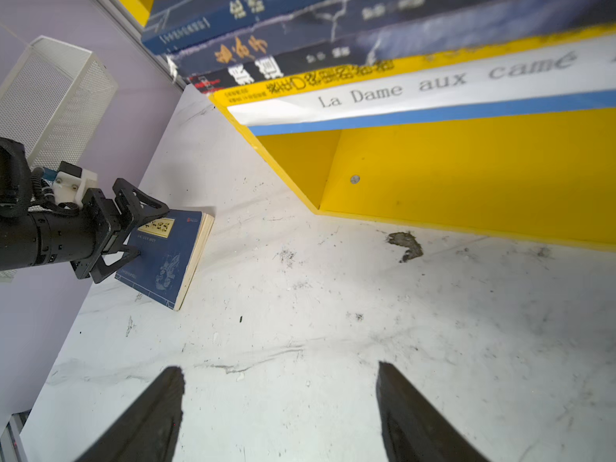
Query: Check whether the navy book at (169, 241) lies right of the TCP. Reply YES or NO.
Result: NO
Query: What is the forward (approach-axis) distance from the jaw tips to the navy book at (169, 241)?
Result: 28.6 cm
